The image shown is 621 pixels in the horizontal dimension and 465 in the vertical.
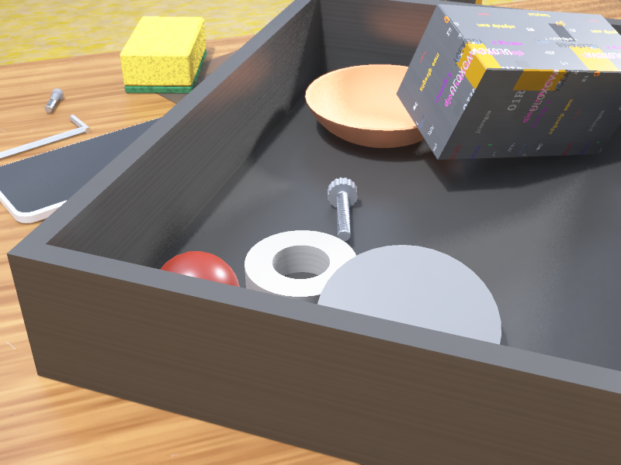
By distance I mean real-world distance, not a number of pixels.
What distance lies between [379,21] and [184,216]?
0.845 ft

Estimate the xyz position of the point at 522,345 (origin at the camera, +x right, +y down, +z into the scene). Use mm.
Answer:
(109, 58, 440)

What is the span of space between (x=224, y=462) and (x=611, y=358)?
0.200m

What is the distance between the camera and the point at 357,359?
1.138 feet

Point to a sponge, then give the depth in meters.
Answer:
(164,55), 0.688 meters

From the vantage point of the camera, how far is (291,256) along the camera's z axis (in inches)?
19.16

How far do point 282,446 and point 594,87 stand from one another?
31.3 centimetres

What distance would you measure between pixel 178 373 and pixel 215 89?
211 mm

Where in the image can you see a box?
(514, 83)

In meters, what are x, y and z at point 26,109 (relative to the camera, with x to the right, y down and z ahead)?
(-0.227, -0.099, 0.686)

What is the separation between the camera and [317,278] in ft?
1.501

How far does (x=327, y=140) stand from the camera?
0.629m

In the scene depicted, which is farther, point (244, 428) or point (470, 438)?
point (244, 428)

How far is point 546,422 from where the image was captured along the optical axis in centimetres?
33.0

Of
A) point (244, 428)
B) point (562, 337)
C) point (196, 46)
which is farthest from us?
point (196, 46)

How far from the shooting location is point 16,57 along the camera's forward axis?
2649 millimetres

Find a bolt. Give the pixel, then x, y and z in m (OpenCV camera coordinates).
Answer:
(53, 99), at (-0.205, -0.107, 0.685)

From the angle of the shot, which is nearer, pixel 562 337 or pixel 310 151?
pixel 562 337

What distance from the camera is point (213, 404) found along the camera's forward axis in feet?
1.292

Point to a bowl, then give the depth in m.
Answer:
(364, 106), 0.663 m

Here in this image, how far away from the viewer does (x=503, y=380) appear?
1.070ft
